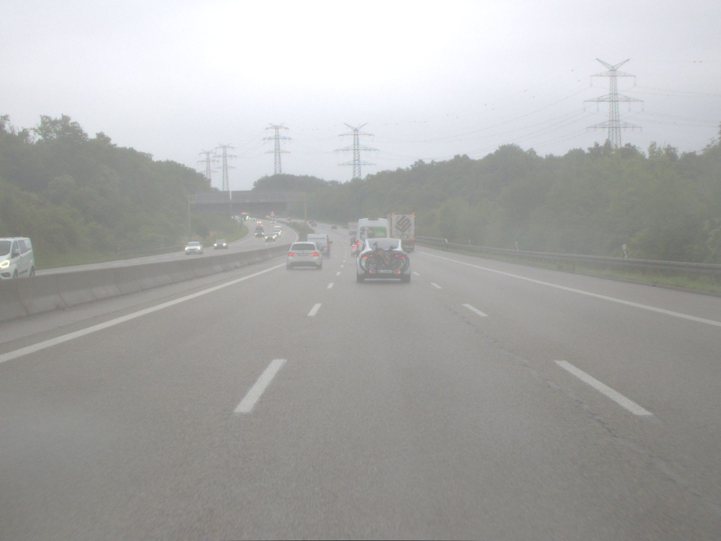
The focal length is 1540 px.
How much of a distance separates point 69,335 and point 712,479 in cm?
1588

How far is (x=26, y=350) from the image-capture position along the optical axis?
20929mm

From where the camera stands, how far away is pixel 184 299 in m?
37.5

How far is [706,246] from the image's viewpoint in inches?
2481

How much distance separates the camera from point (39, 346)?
21.8 metres

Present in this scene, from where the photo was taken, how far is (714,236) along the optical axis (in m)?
63.6

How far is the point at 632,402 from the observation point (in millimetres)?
14637

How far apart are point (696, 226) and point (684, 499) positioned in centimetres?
5748

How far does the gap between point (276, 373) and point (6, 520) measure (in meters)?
9.12

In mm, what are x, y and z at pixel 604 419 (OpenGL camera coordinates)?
(2112, -1285, -13403)

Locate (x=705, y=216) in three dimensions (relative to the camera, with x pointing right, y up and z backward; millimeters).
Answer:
(14507, 2270, -65070)

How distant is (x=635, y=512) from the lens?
8.70m

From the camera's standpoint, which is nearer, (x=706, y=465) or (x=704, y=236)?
(x=706, y=465)

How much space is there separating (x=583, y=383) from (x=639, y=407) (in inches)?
85.2

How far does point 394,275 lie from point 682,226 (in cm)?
2023

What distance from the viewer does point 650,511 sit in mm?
8834

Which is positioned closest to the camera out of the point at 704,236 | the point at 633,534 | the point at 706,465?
the point at 633,534

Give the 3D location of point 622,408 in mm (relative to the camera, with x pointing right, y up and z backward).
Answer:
(2410, -1256, -14225)

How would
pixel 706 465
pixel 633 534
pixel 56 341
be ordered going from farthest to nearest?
pixel 56 341
pixel 706 465
pixel 633 534

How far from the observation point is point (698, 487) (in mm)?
9647

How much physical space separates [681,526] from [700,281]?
39453 mm
